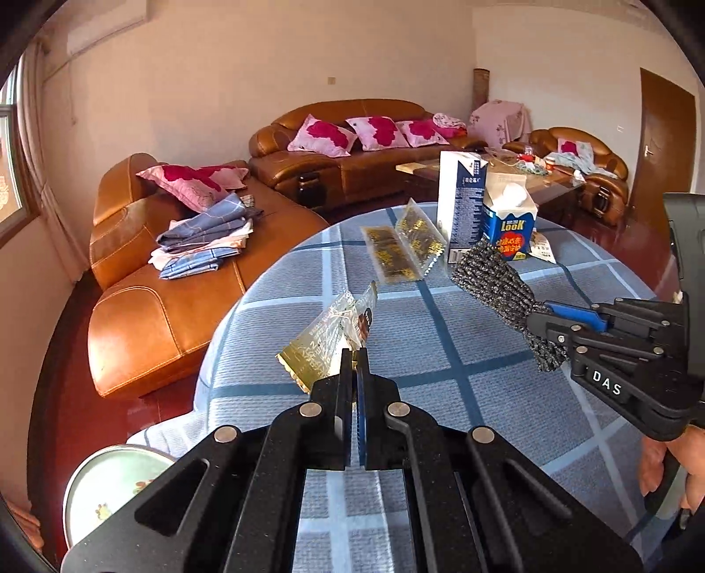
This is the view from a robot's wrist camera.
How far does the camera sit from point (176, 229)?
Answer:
0.812 meters
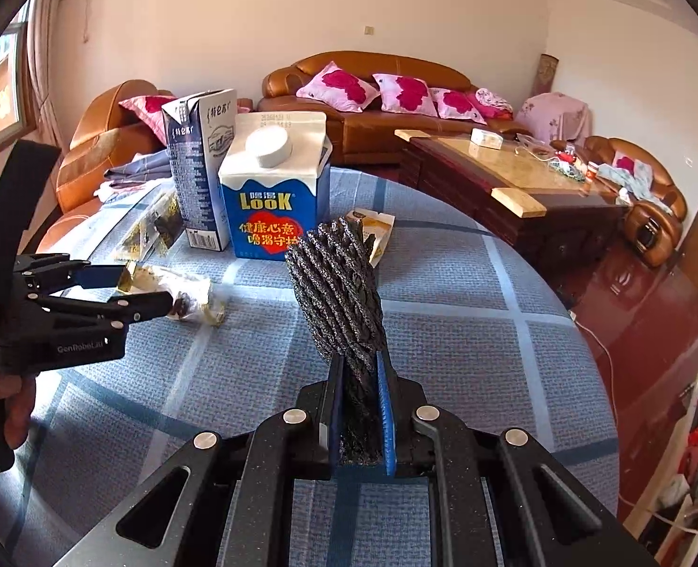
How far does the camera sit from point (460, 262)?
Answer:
0.220 meters
